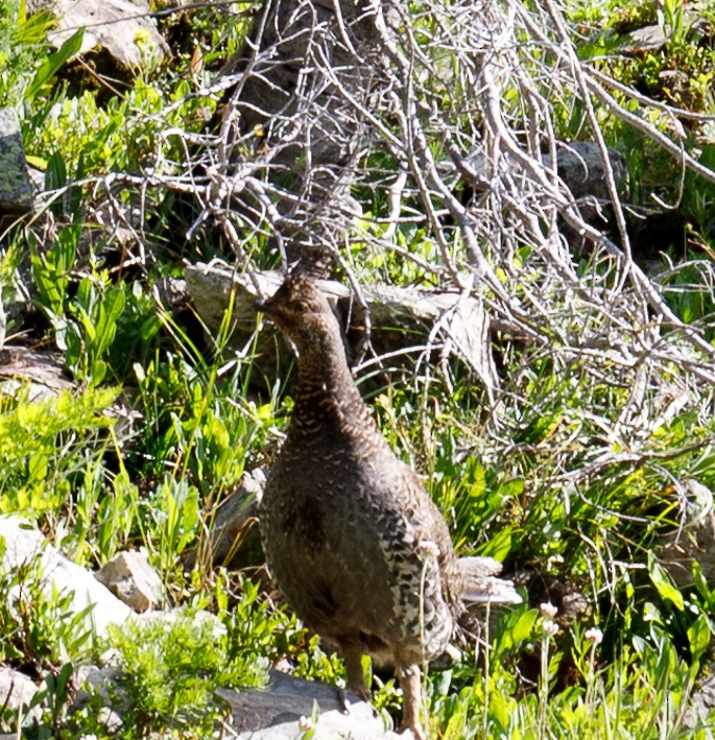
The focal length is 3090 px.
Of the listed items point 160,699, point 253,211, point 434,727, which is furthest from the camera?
point 253,211

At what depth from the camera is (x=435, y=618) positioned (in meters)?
10.3

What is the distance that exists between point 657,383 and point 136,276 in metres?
2.37

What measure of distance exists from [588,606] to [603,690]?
2.05 m

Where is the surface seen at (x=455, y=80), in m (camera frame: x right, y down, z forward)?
(0.43, -1.26, 13.55)

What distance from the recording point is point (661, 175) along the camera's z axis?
678 inches

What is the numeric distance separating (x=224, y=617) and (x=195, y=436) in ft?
4.90

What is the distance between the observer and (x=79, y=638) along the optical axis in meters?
8.98

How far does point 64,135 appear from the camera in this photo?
13.9m

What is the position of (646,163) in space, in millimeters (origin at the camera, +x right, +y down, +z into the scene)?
(1599, -1143, 17136)

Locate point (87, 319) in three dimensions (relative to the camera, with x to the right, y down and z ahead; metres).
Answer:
(-1.09, -0.20, 12.44)

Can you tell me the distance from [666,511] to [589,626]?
22.5 inches

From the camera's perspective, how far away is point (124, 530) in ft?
36.9

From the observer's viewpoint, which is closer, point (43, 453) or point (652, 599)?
point (43, 453)

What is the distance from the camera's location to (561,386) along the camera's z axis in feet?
43.3

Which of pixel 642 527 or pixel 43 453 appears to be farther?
pixel 642 527

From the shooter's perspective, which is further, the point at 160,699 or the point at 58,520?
the point at 58,520

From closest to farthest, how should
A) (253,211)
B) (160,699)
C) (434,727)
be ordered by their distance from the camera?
1. (160,699)
2. (434,727)
3. (253,211)

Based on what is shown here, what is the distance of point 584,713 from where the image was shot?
9.84 metres

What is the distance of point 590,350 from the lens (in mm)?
12410

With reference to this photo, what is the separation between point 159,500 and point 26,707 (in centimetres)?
308

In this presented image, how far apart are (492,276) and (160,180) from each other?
5.29 ft

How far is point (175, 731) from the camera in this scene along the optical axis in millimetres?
8432
